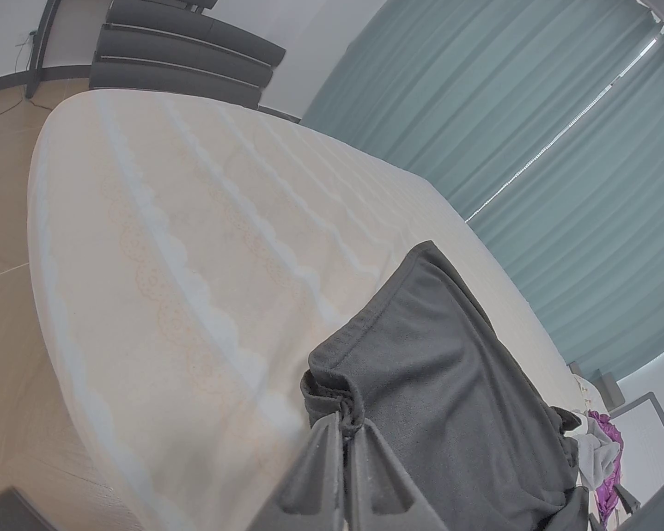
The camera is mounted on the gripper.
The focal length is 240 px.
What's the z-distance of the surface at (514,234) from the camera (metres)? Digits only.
1.329

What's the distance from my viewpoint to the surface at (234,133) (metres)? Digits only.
0.285

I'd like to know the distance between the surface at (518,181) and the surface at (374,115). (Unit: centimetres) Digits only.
113.5

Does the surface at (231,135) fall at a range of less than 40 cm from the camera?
Yes

